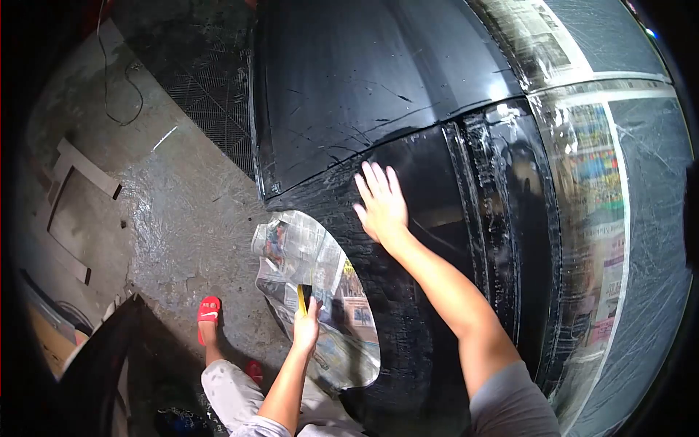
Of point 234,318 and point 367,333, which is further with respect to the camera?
point 234,318

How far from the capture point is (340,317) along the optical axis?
65.0cm

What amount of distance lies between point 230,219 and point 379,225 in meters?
0.968

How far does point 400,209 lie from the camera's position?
1.453 feet

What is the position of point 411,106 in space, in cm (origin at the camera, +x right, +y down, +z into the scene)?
(11.0, -23.6, 42.6)

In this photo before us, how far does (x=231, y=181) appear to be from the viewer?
1.086m

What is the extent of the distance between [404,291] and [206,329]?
95.9 centimetres

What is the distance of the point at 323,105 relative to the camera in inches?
22.22

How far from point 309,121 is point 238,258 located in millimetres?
860

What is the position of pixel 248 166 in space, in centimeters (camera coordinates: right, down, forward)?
(-65.3, -29.6, 117.4)

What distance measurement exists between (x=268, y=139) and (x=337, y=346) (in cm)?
85.3

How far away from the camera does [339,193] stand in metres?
0.578

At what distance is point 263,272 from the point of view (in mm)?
940

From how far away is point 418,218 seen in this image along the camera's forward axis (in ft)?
2.832

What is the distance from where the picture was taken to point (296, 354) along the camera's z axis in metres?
0.358

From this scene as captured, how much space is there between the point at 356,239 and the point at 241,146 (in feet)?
3.376

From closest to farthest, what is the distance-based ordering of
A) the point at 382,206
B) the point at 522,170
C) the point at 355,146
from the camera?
the point at 522,170, the point at 382,206, the point at 355,146

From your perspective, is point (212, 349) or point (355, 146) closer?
point (355, 146)

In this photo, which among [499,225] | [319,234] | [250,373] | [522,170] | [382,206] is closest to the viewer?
[522,170]

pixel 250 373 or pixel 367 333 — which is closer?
pixel 367 333

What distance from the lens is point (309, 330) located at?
39.0cm

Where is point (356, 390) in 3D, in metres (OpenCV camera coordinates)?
(-0.015, 0.682, 0.688)

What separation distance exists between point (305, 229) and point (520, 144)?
663mm
